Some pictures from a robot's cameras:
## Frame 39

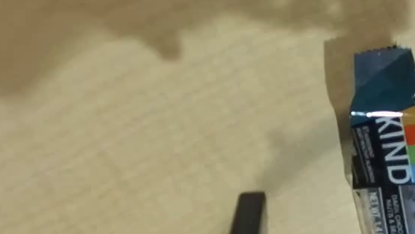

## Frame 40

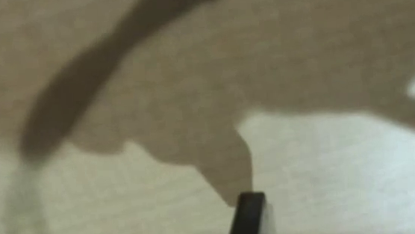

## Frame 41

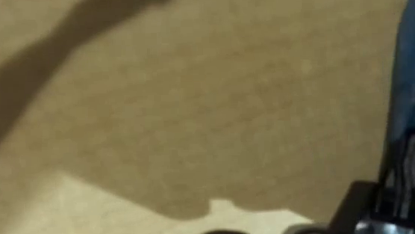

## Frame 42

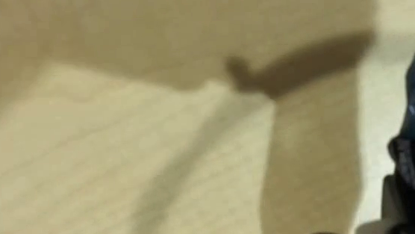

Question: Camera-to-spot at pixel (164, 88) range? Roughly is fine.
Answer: 224 mm.

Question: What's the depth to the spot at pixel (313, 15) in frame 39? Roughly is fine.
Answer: That's 254 mm.

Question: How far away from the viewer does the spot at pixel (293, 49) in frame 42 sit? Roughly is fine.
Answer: 215 mm from the camera.

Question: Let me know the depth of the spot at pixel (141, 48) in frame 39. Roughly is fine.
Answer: About 270 mm.

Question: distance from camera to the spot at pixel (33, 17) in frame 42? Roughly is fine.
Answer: Somewhere near 222 mm.

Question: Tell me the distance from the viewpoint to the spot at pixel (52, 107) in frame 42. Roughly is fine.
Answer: The depth is 230 mm.

